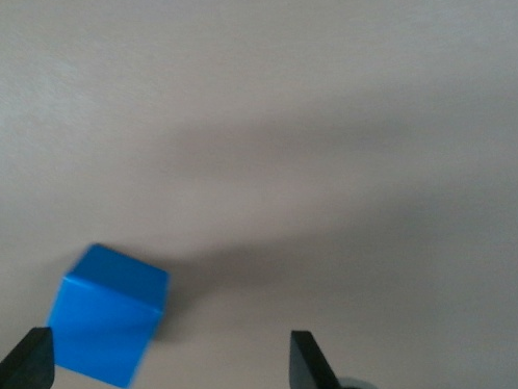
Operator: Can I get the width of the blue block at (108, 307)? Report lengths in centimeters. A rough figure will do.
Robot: From the image, the width of the blue block at (108, 307) is estimated at 5 centimeters.
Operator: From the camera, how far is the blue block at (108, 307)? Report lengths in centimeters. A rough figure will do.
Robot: The depth of the blue block at (108, 307) is 19 centimeters.
